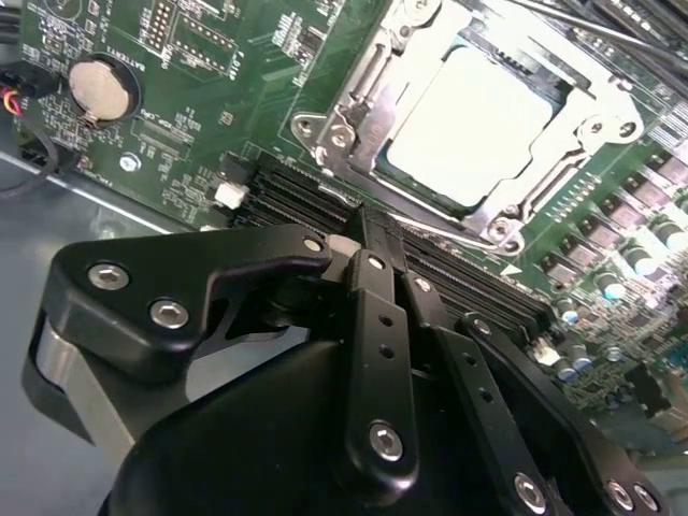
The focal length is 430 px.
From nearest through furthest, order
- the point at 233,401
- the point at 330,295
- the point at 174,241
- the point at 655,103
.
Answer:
the point at 233,401 → the point at 174,241 → the point at 330,295 → the point at 655,103

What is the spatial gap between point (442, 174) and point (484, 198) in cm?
2.0

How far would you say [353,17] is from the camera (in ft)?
0.431

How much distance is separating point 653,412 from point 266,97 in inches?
8.49

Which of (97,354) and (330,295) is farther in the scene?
(330,295)

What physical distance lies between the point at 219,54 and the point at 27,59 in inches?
2.71

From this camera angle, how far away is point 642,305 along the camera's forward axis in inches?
7.37

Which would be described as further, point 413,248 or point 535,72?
point 413,248

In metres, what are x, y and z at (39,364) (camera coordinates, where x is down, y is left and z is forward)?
(0.020, 0.055, 0.076)

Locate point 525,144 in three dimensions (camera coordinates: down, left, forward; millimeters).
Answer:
(-37, -62, 143)

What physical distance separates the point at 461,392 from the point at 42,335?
7.8 cm

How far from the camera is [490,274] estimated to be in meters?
0.183

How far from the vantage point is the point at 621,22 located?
12.5 cm

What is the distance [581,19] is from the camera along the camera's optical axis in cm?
12.6

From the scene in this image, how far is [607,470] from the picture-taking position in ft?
0.280

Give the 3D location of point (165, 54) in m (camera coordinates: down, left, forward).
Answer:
(-0.067, 0.060, 0.142)

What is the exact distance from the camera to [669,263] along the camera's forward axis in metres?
0.174

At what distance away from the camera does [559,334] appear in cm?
17.9

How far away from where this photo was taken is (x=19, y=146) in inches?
6.15

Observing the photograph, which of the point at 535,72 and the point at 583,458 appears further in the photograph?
the point at 535,72

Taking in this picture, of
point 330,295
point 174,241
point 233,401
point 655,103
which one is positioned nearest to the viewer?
point 233,401

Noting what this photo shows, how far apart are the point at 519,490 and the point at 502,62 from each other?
0.118 metres
